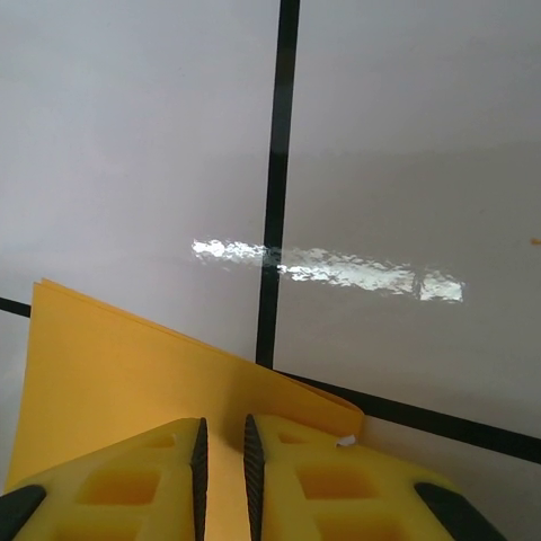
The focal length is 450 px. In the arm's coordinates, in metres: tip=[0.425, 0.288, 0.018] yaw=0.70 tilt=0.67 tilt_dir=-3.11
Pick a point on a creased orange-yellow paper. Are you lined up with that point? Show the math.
Creased orange-yellow paper: at (112, 377)
Going straight down, the gripper lands at: (237, 433)
Offset right in the image: about -0.037 m
Offset up in the image: about 0.007 m
Image right, in the arm's axes = (cos(yaw), sin(yaw)) = (cos(0.70), sin(0.70)) = (0.765, 0.644)
Image up, in the arm's axes = (-sin(yaw), cos(yaw)) = (-0.644, 0.765)
Move = offset right * image right + offset up * image up = -0.037 * (0.765, 0.644) + 0.007 * (-0.644, 0.765) = (-0.033, -0.018) m
Goal = tip + move = (0.425, 0.288) + (-0.033, -0.018) = (0.392, 0.270) m
Distance to move = sqrt((-0.033)^2 + (-0.018)^2) = 0.038 m
Lined up (within 0.02 m)? 0.038 >= 0.02, so no
